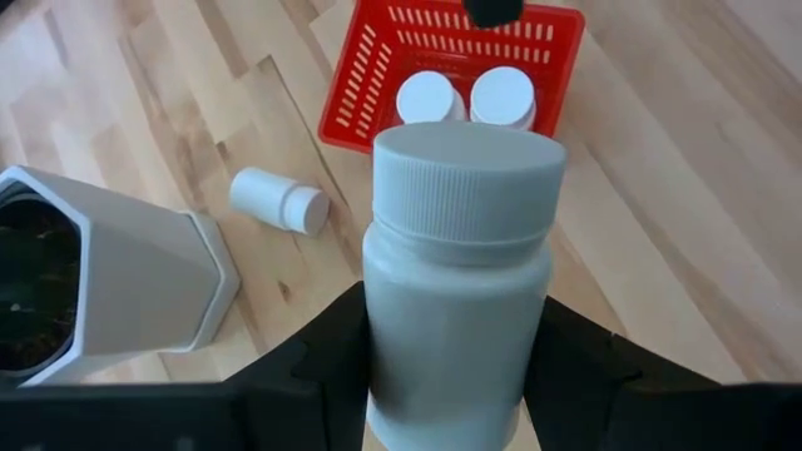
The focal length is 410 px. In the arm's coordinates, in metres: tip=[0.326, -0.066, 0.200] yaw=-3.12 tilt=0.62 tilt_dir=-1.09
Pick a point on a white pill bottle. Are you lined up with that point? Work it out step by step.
White pill bottle: pixel (463, 262)
Spot straight below the gripper: (441, 300)
Gap right in the picture ≈ 0.013 m
Gap up in the picture ≈ 0.005 m
Picture right, in the arm's axes = (cos(yaw), sin(yaw)) = (cos(-3.12), sin(-3.12)) = (-1.000, -0.022)
Picture up, in the arm's axes = (-sin(yaw), cos(yaw)) = (0.022, -1.000)
Move = gap right · picture right + gap up · picture up = 0.013 · (-1.000, -0.022) + 0.005 · (0.022, -1.000) = (-0.013, -0.005) m
Target = tip + move = (0.326, -0.066) + (-0.013, -0.005) = (0.313, -0.071) m
Distance to move = √((-0.013)² + (-0.005)²) = 0.014 m
Lined up (within 0.02 m)? 0.014 < 0.02, so yes
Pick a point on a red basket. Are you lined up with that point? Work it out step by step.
Red basket: pixel (453, 63)
Spot straight below the gripper: (441, 300)
Gap right in the picture ≈ -0.027 m (measured in the arm's xy plane; from this camera angle, the point appears right of the landing spot)
Gap up in the picture ≈ 0.188 m
Picture right, in the arm's axes = (cos(yaw), sin(yaw)) = (cos(-3.12), sin(-3.12)) = (-1.000, -0.022)
Picture up, in the arm's axes = (-sin(yaw), cos(yaw)) = (0.022, -1.000)
Move = gap right · picture right + gap up · picture up = -0.027 · (-1.000, -0.022) + 0.188 · (0.022, -1.000) = (0.031, -0.187) m
Target = tip + move = (0.326, -0.066) + (0.031, -0.187) = (0.357, -0.253) m
Distance to move = √(0.031² + (-0.187)²) = 0.190 m
Lined up (within 0.02 m)? 0.190 ≥ 0.02, so no
